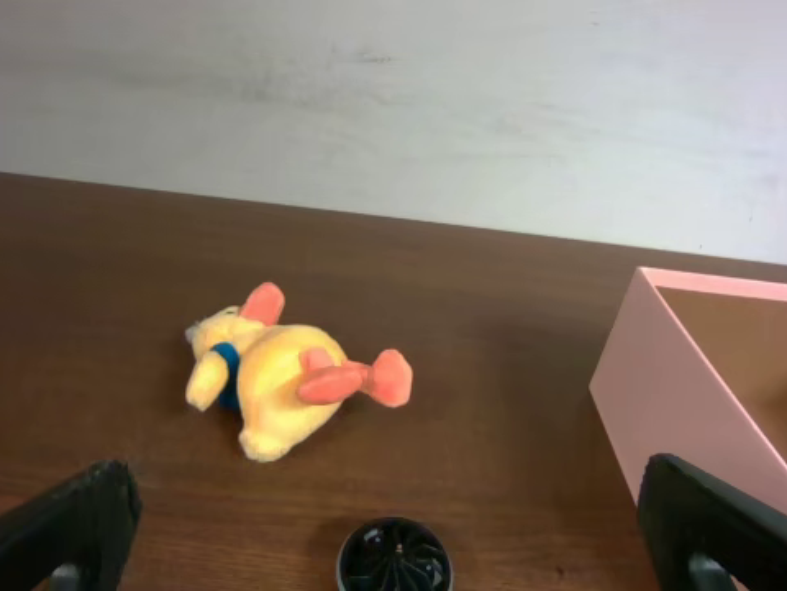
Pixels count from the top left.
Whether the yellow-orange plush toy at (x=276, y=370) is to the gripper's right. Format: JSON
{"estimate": false}
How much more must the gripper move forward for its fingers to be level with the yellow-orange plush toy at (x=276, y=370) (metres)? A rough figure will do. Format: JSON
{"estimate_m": 0.18}
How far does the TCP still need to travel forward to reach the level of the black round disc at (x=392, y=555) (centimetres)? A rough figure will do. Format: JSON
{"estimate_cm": 9}
